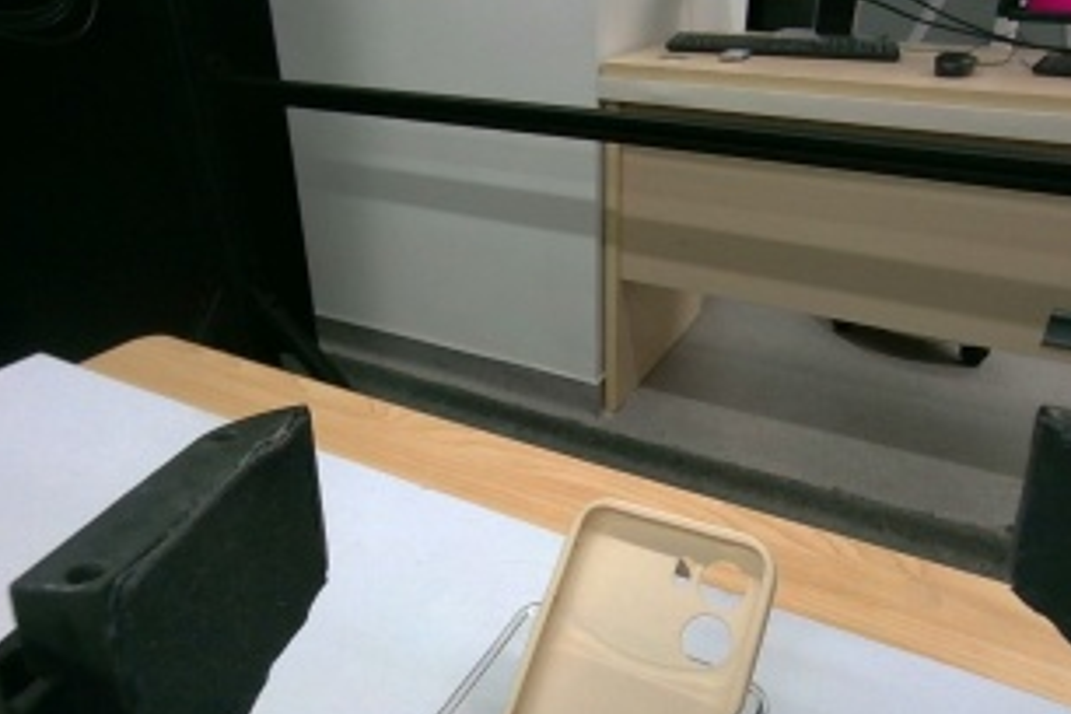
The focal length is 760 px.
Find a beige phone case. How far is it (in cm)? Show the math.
Location: (642, 652)
Edge pixels: (530, 645), (739, 705)
Size in the image = √((739 − 530)² + (705 − 645)²) = 217 px
Real size ≈ 7.9 cm
Distance from the camera = focal length × real size ÷ size in the image = 760 × 7.9 ÷ 217 = 27.7 cm
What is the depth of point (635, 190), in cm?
147.7
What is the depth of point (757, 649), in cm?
26.7
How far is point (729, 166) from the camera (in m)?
1.363
